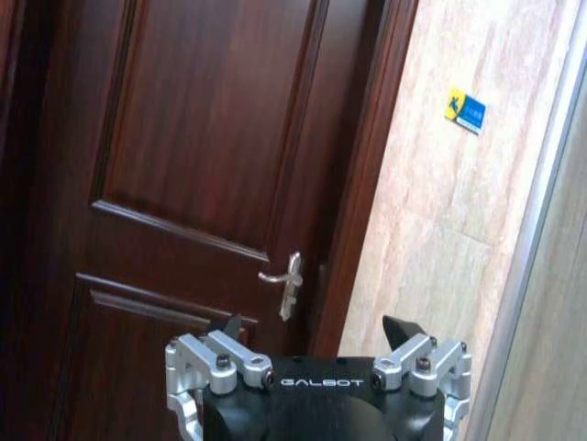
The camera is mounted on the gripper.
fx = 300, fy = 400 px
**the depth at the door handle at <286, 278>?**
29.7 inches.

**how far is the door handle at <286, 278> from pixel <79, 23> in real life**
24.3 inches.

**depth check: pixel <91, 346> vs pixel <472, 272>, which is farther**
Pixel <472, 272>.

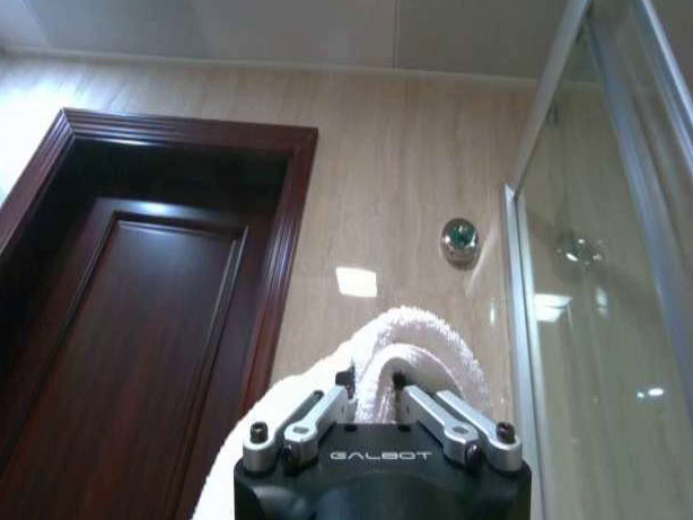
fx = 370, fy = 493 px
**the depth at pixel <593, 119>?**
22.8 inches.

**how far is pixel <196, 433> from pixel <140, 155> in real life**
26.1 inches.

**depth check: pixel <112, 212> vs pixel <196, 433>, which is farther**
Pixel <112, 212>.

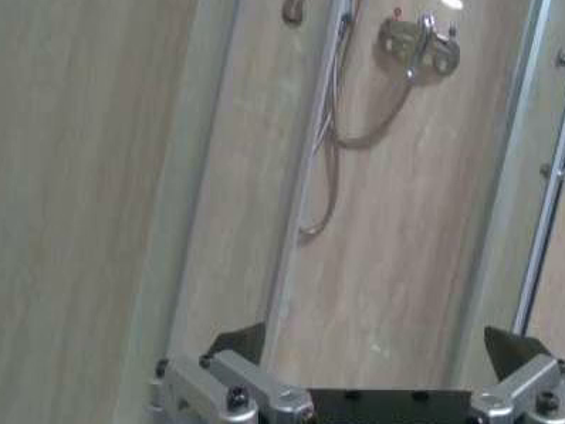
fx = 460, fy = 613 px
**the depth at the mixer tap at <419, 47>?**
29.9 inches.

**how far is the mixer tap at <419, 47> from pixel <392, 193> in real life**
7.8 inches.

